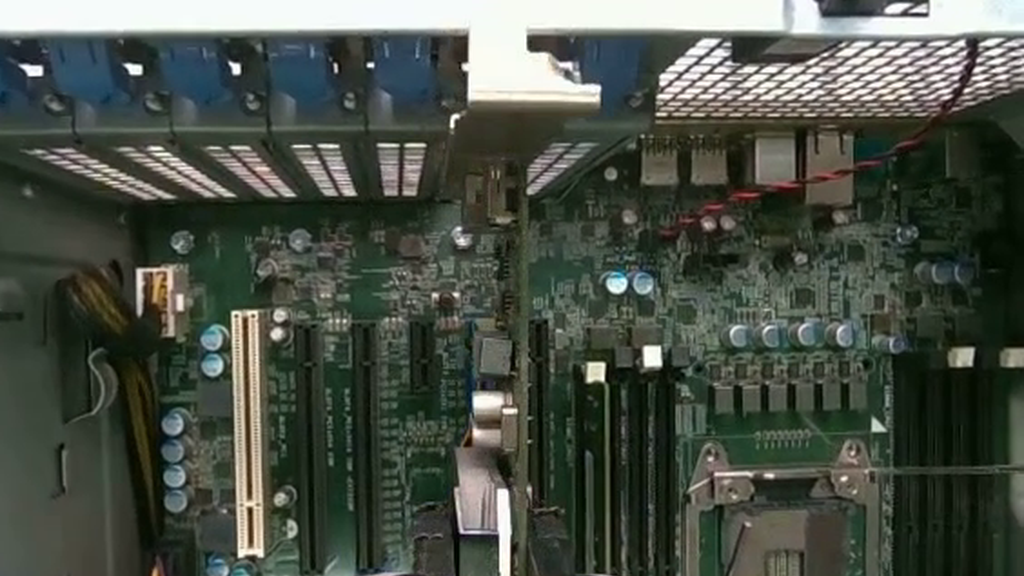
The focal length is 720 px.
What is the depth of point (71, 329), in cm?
20.8
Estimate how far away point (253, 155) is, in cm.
17.4
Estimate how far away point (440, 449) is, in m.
0.262
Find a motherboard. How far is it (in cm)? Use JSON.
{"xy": [719, 358], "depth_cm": 26.7}
